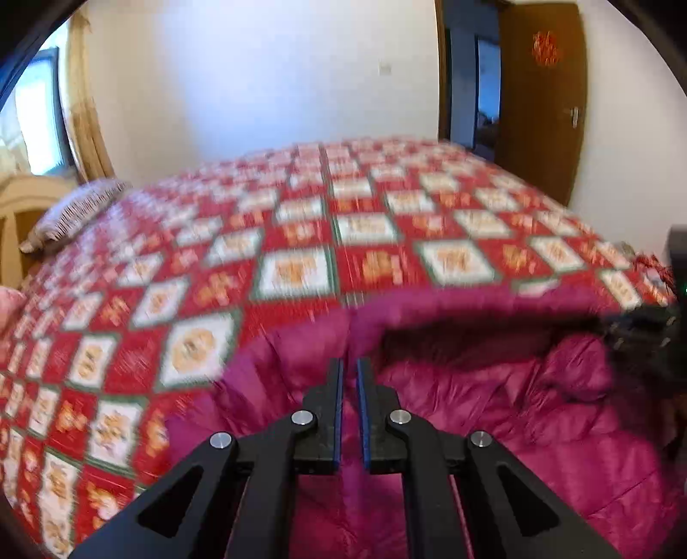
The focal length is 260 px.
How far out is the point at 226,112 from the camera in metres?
1.382

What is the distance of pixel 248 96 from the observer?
1.345 metres

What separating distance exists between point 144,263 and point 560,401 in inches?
22.95

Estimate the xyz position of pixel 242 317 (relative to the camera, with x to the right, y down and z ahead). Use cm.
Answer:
(-10.4, 2.1, 25.1)

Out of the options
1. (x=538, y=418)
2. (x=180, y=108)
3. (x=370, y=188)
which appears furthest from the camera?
(x=180, y=108)

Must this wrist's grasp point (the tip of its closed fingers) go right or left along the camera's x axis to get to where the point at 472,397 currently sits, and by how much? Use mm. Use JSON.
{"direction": "right", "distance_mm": 83}

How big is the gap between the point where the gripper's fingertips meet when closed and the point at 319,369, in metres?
0.040

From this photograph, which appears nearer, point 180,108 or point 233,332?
point 233,332

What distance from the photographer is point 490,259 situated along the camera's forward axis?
0.304 meters

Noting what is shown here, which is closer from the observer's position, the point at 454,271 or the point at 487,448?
the point at 487,448

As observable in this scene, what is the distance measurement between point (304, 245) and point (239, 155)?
176.1 centimetres

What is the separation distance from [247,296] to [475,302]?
8.81 inches

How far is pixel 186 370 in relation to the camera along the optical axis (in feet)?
0.683

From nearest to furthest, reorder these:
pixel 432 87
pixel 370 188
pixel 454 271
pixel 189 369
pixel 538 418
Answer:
pixel 538 418 < pixel 189 369 < pixel 454 271 < pixel 370 188 < pixel 432 87

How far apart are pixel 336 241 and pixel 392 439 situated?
0.301 meters

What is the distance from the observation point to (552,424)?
124mm

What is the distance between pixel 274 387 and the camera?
6.09 inches

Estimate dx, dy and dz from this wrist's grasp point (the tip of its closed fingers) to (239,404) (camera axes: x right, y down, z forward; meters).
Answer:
(-0.062, 0.029, 0.007)

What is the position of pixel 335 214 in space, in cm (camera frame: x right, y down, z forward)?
(-1.6, -13.2, 41.1)

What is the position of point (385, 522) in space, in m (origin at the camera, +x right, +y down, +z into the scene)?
(0.019, 0.110, 0.093)

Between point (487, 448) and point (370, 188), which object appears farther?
point (370, 188)

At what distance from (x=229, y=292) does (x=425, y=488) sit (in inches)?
11.29

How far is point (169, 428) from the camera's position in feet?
0.372

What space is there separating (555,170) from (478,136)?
239.6 centimetres

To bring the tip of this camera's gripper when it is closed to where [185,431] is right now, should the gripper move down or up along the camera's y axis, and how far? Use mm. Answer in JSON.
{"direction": "down", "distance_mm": 40}

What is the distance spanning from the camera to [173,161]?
4.899ft

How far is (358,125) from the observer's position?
5.419ft
